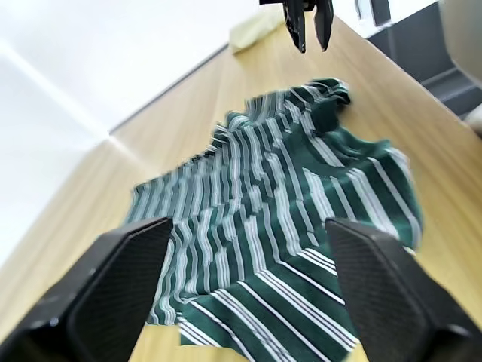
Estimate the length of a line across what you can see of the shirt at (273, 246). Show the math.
Actual span ≈ 25.5 cm
Opposite edges: (173, 325), (397, 150)
Span in the image = √((397 - 173)² + (325 - 150)²) = 284 px
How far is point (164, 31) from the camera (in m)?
0.678
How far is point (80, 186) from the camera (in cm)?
63.5
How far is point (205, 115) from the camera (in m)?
0.487
